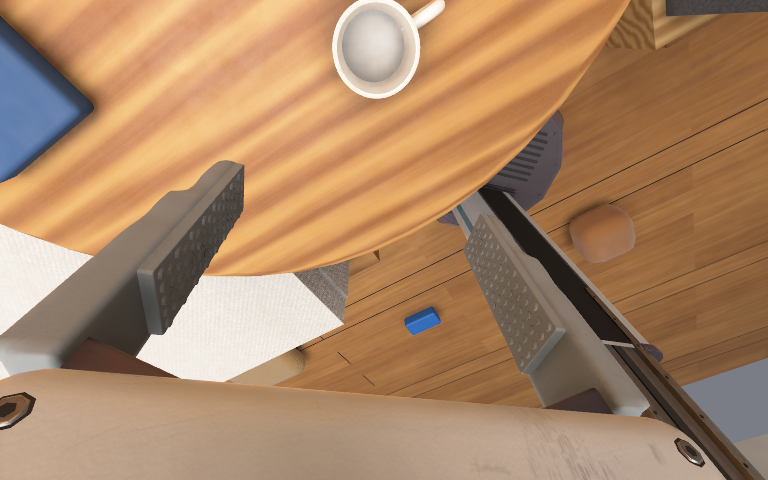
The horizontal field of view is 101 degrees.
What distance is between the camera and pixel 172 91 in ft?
1.192

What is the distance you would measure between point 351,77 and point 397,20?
0.238 ft

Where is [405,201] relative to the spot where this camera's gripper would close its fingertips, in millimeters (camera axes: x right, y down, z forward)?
(40, -43, 316)

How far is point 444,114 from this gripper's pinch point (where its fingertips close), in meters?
0.303

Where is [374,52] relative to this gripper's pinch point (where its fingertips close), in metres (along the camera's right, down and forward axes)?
(-0.002, -0.194, 0.206)

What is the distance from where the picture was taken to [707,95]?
1226 millimetres

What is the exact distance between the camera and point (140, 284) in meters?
0.073

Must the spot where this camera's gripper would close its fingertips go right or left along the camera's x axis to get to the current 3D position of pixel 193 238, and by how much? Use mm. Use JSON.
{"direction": "left", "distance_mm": 45}

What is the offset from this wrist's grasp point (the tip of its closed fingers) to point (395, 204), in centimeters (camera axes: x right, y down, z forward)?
(2.5, -3.9, 31.7)

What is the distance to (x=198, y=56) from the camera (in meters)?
0.347

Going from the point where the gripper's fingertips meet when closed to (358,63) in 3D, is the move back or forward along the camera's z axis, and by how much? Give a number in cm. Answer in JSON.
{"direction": "forward", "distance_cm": 21.1}

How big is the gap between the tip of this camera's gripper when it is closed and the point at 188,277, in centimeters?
7.6

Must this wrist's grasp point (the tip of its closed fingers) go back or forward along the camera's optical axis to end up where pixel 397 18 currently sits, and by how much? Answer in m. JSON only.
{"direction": "forward", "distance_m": 0.170}

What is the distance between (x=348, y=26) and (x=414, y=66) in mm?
98

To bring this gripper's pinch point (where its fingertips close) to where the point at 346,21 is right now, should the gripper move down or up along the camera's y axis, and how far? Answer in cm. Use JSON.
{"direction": "up", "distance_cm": 19.3}

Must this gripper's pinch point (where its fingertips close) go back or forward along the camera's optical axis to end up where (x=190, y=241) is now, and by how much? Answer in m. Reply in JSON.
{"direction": "back", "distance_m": 0.056}

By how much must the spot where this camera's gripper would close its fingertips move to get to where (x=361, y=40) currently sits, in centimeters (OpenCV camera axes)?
(-1.6, -20.3, 19.9)

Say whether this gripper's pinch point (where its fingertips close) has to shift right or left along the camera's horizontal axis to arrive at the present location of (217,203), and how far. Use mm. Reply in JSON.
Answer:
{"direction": "left", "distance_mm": 47}

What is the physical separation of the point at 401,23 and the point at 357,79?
6.9 centimetres

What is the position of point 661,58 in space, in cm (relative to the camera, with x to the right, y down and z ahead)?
(99.3, -65.0, 114.2)
